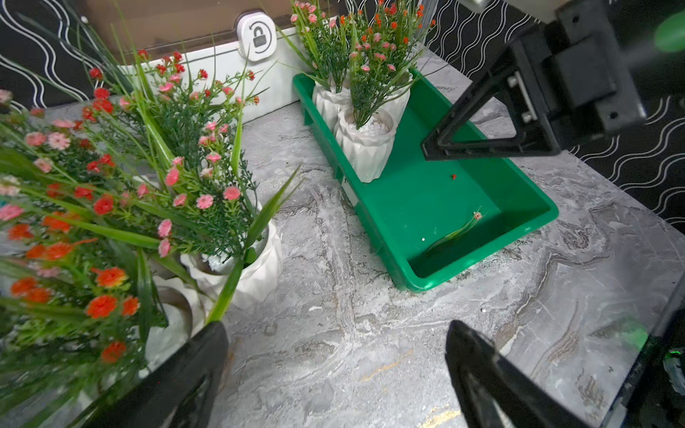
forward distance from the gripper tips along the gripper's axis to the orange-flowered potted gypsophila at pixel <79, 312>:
19 mm.
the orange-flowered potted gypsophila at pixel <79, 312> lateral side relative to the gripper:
Left.
